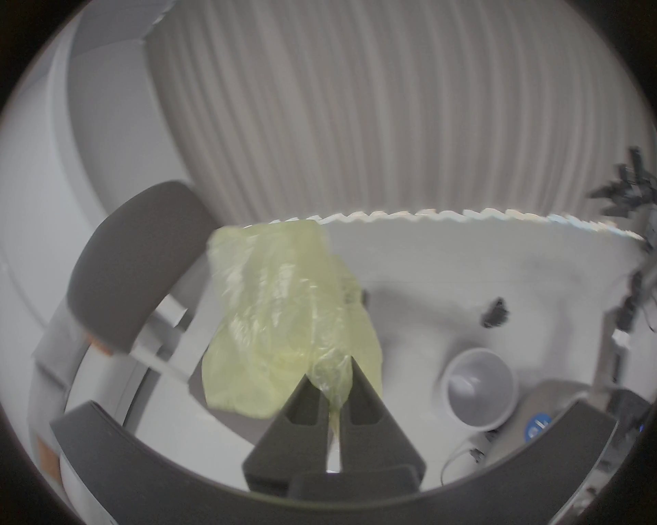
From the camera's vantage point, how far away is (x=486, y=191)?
989 millimetres

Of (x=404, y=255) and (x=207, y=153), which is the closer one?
(x=404, y=255)

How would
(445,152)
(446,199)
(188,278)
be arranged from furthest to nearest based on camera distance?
(188,278) → (446,199) → (445,152)

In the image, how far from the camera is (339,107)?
3.094 ft

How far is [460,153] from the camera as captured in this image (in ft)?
2.938

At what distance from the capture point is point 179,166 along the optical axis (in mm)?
1399

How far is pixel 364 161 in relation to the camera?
3.794ft

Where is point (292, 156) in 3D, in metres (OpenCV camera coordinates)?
(-0.287, -0.840, 1.254)

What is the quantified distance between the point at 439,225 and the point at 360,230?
60.9 centimetres

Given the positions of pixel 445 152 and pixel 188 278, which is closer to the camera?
pixel 445 152

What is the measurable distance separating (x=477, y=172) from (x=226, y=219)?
8.028ft

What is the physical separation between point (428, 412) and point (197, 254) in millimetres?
2357

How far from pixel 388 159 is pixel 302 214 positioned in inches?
34.80

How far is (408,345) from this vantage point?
2.179 feet

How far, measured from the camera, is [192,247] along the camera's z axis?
1.696 meters

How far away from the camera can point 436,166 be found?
1.024m

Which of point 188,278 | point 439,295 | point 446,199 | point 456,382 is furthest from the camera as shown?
point 188,278

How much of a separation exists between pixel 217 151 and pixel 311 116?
955 mm

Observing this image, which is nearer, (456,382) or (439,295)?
(456,382)

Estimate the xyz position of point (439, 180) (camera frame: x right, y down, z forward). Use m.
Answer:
(0.802, -0.594, 1.079)

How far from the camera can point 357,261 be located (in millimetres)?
1113

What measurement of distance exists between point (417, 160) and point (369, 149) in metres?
0.348

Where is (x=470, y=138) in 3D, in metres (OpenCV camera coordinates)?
(0.906, -0.798, 0.790)
